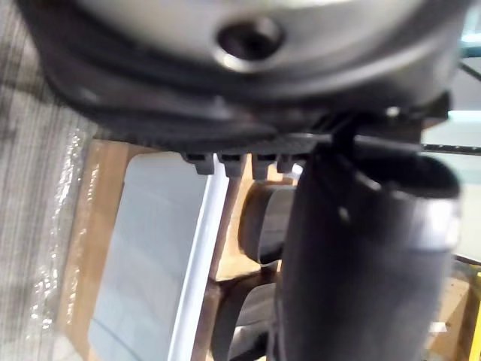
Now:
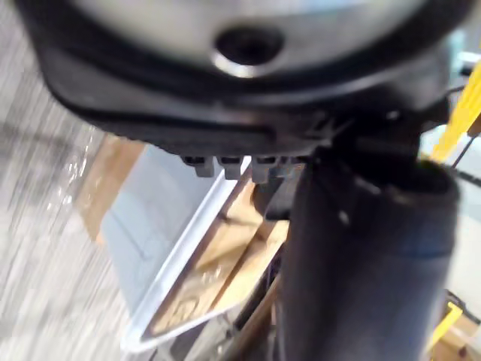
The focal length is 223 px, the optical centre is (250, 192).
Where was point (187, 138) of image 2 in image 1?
on the gripper
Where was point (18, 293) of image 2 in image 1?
out of view
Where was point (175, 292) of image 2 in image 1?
out of view
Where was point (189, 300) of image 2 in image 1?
out of view
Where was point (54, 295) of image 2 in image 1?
out of view
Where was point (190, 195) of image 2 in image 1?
[167, 273]
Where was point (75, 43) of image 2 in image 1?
on the gripper
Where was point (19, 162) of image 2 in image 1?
out of view
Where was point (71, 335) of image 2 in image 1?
out of view
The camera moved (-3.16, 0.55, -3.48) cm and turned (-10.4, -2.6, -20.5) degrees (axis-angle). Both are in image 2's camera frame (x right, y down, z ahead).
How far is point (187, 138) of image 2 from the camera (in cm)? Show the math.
Same point in image 1: it moves with the camera, so can't triangulate
Depth by eye ≈ 6.1 cm
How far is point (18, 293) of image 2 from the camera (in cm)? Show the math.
Same point in image 1: out of view, so can't triangulate
Depth by eye ≈ 79.1 cm
